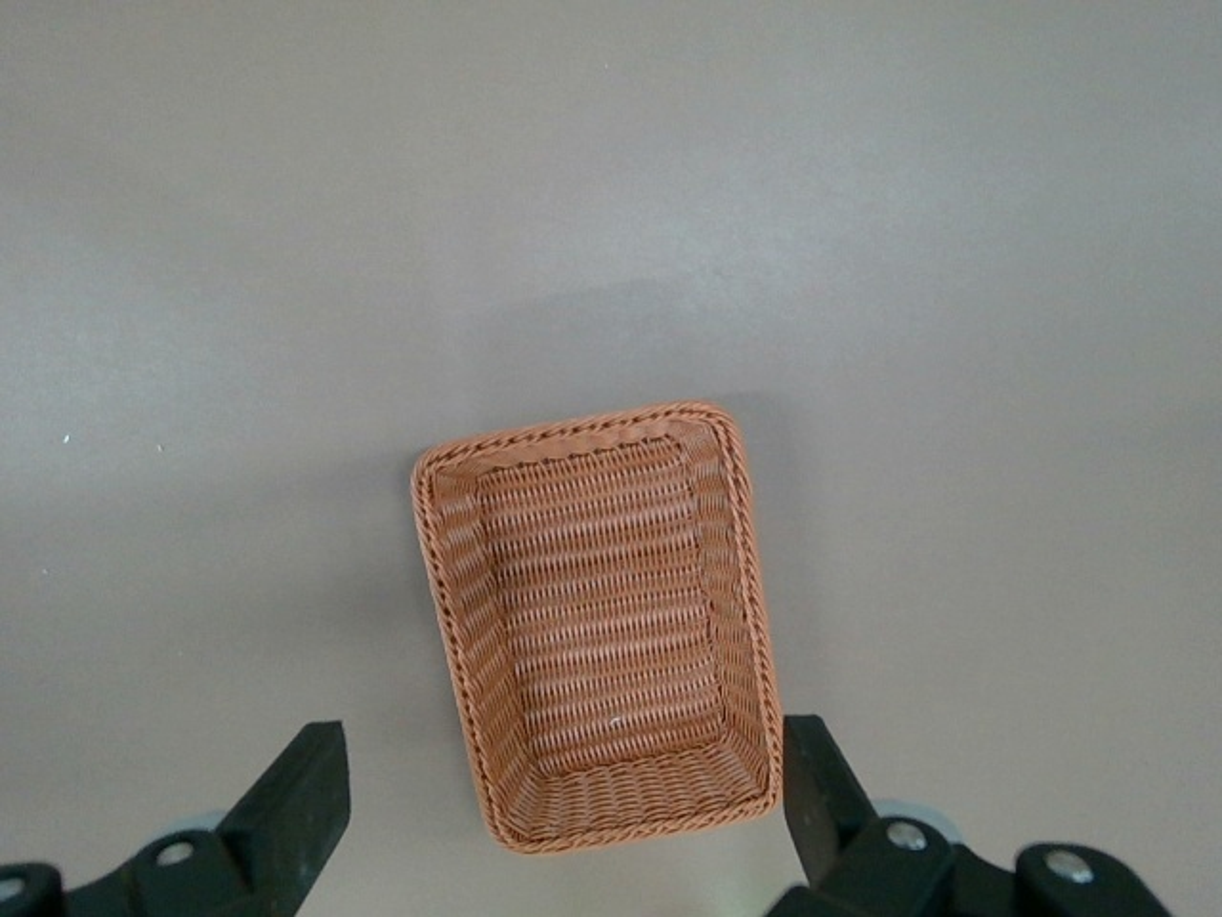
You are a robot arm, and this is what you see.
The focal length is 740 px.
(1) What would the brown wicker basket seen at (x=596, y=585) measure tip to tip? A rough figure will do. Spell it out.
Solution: thirty-four centimetres
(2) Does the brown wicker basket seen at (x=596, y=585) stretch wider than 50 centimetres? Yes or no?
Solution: no
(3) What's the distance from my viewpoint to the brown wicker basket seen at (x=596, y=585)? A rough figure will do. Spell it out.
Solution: sixty-one centimetres
